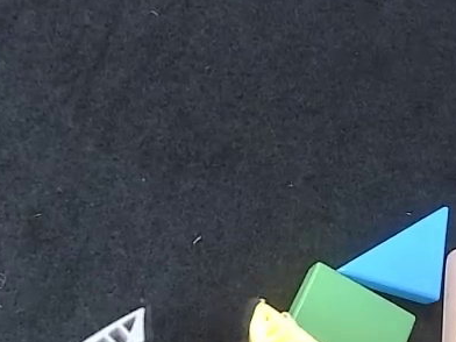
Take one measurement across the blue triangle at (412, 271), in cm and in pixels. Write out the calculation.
Physical size ≈ 2.4 cm
Edges: (391, 237), (431, 303)
Size in the image = √((431 − 391)² + (303 − 237)²) = 77 px
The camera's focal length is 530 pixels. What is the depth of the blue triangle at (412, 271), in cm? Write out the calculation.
Depth = focal length × physical size ÷ size in the image = 530 × 2.4 ÷ 77 = 16.5 cm
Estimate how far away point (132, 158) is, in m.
0.179
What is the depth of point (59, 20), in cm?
19.4
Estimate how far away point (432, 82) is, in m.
0.204
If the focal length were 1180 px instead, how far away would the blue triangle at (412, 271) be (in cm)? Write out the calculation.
Depth = focal length × physical size ÷ size in the image = 1180 × 2.4 ÷ 77 = 36.8 cm
